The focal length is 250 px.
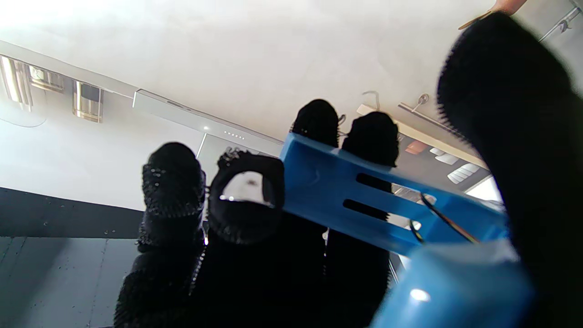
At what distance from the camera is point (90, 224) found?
1.914 m

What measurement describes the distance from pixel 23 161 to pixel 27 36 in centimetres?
38.7

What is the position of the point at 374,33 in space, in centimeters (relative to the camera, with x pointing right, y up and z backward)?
(21.3, 30.2, -58.0)

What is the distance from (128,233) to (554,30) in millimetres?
2518

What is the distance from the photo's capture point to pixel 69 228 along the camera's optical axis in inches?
72.62

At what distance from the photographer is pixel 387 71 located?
0.647 metres

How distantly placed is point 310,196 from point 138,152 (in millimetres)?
774

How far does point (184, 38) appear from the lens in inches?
21.87

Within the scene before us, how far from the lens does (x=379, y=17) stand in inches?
21.97

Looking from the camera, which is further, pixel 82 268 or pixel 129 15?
pixel 82 268

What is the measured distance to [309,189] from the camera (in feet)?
0.322

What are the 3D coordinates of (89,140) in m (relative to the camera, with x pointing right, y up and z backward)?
(-0.536, 0.060, -0.683)

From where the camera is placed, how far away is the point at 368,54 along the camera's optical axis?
61.3cm

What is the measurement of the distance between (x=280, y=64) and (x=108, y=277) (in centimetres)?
199.4

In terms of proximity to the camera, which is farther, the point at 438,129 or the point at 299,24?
the point at 438,129

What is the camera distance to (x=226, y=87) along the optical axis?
64.3 cm

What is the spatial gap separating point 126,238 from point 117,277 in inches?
11.65

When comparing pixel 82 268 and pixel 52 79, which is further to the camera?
pixel 82 268

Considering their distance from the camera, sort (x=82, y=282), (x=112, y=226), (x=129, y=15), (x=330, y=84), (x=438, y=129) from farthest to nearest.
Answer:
(x=112, y=226) → (x=82, y=282) → (x=438, y=129) → (x=330, y=84) → (x=129, y=15)

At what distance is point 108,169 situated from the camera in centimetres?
76.8

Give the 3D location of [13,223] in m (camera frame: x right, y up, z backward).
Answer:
(-1.914, -0.431, -1.727)

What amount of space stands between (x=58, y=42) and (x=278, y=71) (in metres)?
0.486

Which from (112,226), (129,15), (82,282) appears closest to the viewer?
(129,15)
